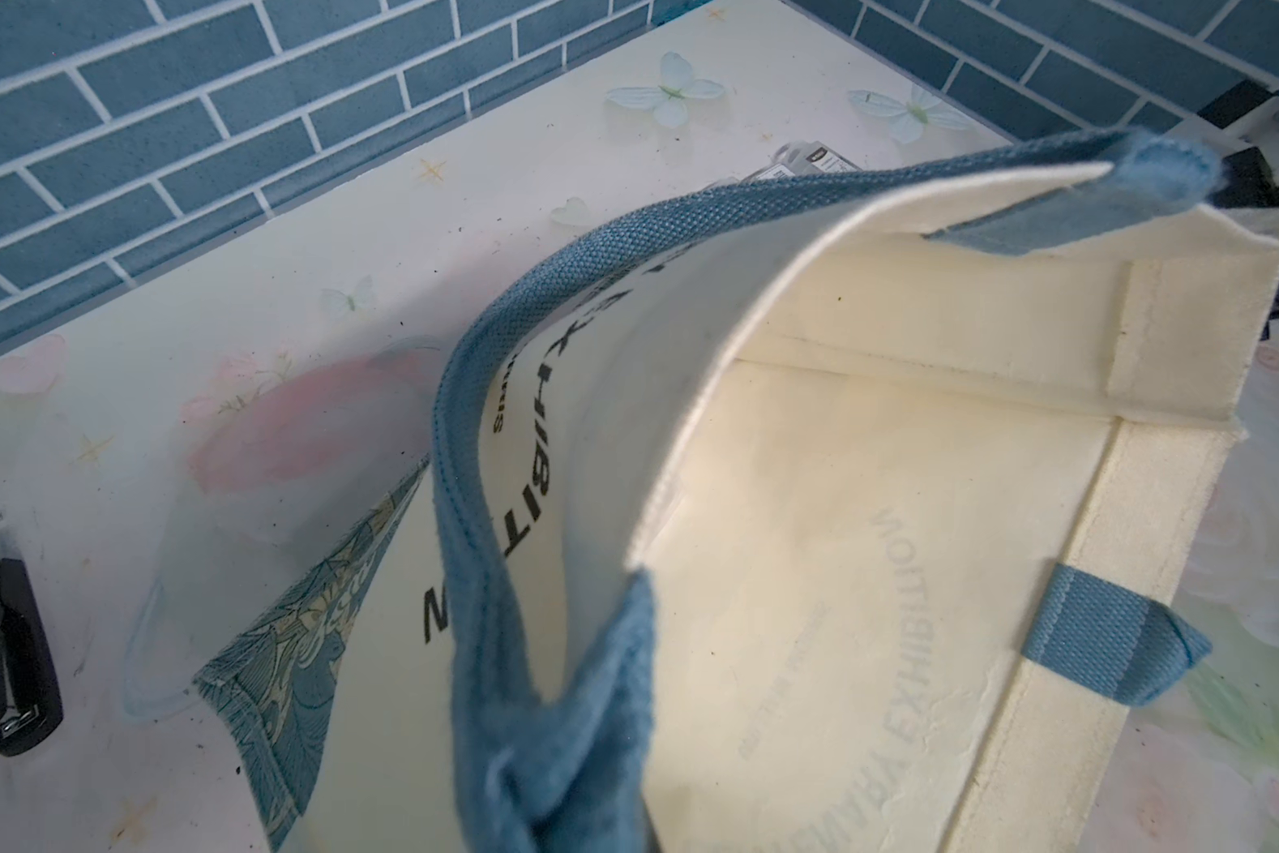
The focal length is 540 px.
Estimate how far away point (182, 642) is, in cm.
31.8
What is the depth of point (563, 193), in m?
0.484
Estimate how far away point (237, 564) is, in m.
0.338
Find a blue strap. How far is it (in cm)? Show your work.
Position in the image: (1106, 638)
Opposite edges: (1096, 693), (1139, 594)
Span in the image = √((1139 - 1096)² + (693 - 594)²) = 108 px
True span ≈ 3.9 cm
Depth = focal length × true span / span in the image = 540 × 3.9 / 108 = 19.5 cm
